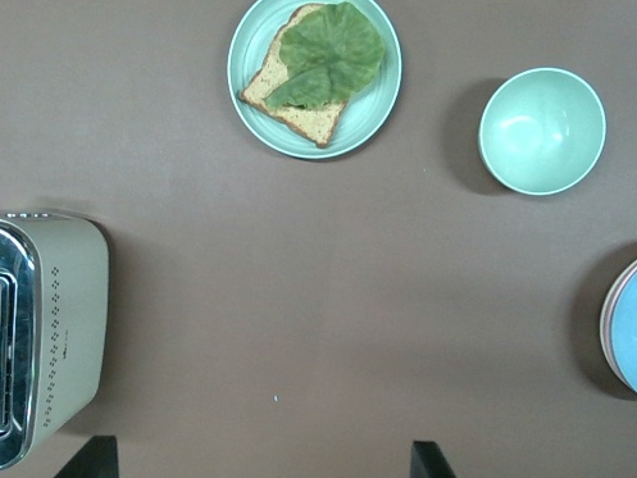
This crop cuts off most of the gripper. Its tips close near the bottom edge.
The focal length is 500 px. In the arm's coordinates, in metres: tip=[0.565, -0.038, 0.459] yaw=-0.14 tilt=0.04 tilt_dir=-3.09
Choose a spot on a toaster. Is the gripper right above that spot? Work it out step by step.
Toaster: pixel (23, 277)
Going straight down, the gripper lands at: (304, 294)
Offset right in the picture ≈ -0.252 m
Offset up in the picture ≈ 0.041 m
Picture right, in the arm's axes = (cos(yaw), sin(yaw)) = (cos(-0.14), sin(-0.14)) = (0.990, -0.140)
Picture up, in the arm's axes = (-sin(yaw), cos(yaw)) = (0.140, 0.990)
Move = offset right * picture right + offset up * picture up = -0.252 * (0.990, -0.140) + 0.041 * (0.140, 0.990) = (-0.244, 0.076) m
Goal = tip + move = (0.565, -0.038) + (-0.244, 0.076) = (0.321, 0.038) m
Distance to move = sqrt((-0.244)^2 + 0.076^2) = 0.256 m
Lined up (within 0.02 m)? 0.256 >= 0.02, so no
